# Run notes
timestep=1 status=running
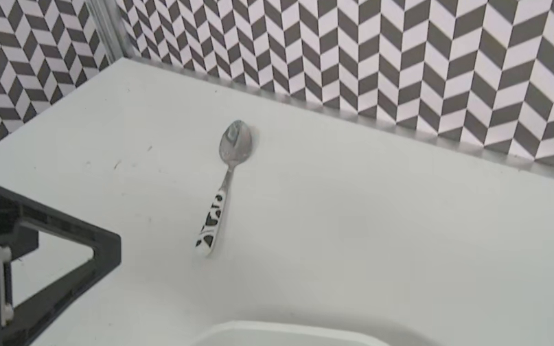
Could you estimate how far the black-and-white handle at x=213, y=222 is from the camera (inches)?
17.2 inches.
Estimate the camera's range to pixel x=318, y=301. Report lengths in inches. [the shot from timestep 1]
14.5 inches.
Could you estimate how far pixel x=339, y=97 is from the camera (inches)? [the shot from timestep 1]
22.3 inches.
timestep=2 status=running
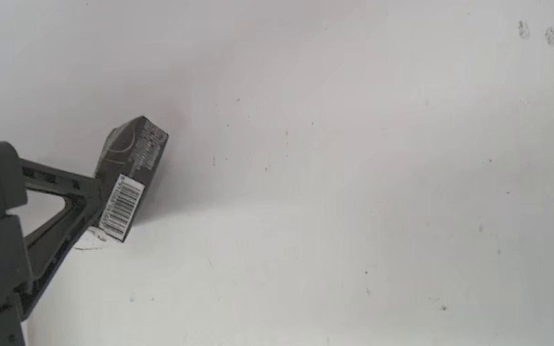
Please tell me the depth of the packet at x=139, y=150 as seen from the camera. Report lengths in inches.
9.7 inches.
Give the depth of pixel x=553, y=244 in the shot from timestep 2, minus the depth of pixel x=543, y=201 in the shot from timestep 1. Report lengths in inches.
-8.8 inches.
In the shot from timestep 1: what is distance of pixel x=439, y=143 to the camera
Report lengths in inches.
20.0 inches.
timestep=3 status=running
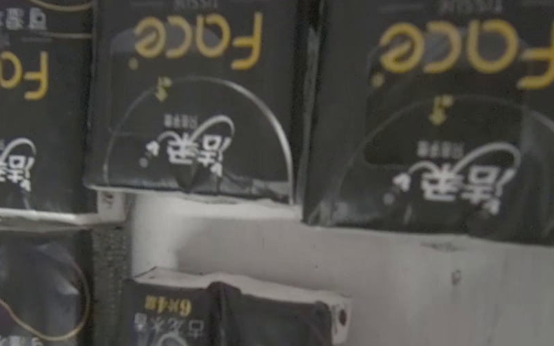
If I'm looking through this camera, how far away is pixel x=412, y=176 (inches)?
3.0 inches.
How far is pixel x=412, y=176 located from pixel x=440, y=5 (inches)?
1.0 inches.
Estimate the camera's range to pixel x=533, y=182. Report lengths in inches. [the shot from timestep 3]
2.9 inches.
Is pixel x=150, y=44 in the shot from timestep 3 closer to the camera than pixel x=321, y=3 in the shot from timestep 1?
Yes.
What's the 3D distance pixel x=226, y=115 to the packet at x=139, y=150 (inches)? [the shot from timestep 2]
2.3 inches.
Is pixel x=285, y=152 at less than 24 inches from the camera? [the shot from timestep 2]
Yes.
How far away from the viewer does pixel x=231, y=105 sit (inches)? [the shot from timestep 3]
3.3 inches.
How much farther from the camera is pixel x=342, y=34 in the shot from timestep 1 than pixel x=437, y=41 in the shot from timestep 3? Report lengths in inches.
17.8 inches.
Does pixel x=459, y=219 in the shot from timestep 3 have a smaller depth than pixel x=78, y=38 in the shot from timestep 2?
Yes.
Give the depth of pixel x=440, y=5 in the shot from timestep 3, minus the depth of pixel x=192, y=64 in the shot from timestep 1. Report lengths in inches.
-23.2 inches.
